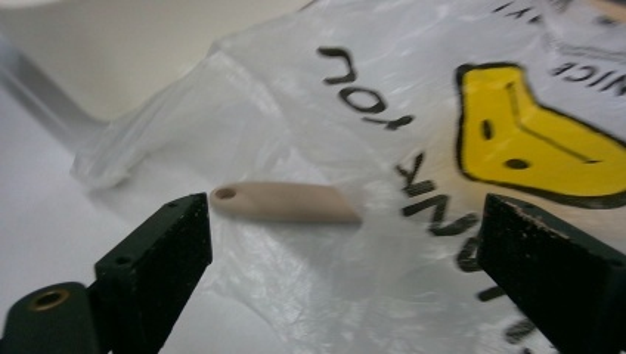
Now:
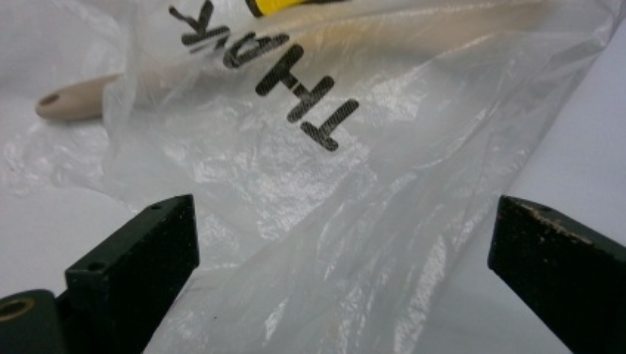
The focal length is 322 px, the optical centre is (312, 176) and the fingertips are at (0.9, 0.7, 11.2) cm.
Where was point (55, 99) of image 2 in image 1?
[231, 196]
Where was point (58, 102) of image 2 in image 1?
[233, 199]
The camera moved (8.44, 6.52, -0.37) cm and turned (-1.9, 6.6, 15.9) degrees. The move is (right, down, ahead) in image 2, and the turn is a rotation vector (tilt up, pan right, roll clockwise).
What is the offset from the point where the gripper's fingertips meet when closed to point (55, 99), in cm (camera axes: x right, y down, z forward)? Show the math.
Same point in image 1: (231, 196)
Lens distortion: small
Without the rotation = (231, 196) rotated by (1.9, -6.6, -15.9) degrees = (198, 213)
Shift in x = 198 - 55 = 143 px
Pixels from centre = 198 - 312 = -114 px
Depth = (focal length × move right - pixels from centre × move ahead) / shift = (322 × 8.44 - (-114) × (-0.37)) / 143 = (2717.68 - 42.18) / 143 = 2675.5 / 143 = 18.7 cm
Right of the camera ≈ -15.1 cm
Down from the camera ≈ -4.5 cm
From the fingertips = (right, down, depth) - fingertips = (-15.1, -4.5, 18.7) - (0.9, 0.7, 11.2) = (-16.0, -5.2, 7.5) cm
Between the fingers? no
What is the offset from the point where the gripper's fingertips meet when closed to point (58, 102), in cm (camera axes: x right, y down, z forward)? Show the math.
Same point in image 1: (233, 199)
Lens distortion: small
Without the rotation = (233, 199) rotated by (1.9, -6.6, -15.9) degrees = (201, 216)
Shift in x = 201 - 58 = 143 px
Pixels from centre = 201 - 312 = -111 px
Depth = (focal length × move right - pixels from centre × move ahead) / shift = (322 × 8.44 - (-111) × (-0.37)) / 143 = (2717.68 - 41.07) / 143 = 2676.61 / 143 = 18.7 cm
Right of the camera ≈ -14.9 cm
Down from the camera ≈ -4.4 cm
From the fingertips = (right, down, depth) - fingertips = (-14.9, -4.4, 18.7) - (0.9, 0.7, 11.2) = (-15.8, -5.1, 7.5) cm
Between the fingers? no
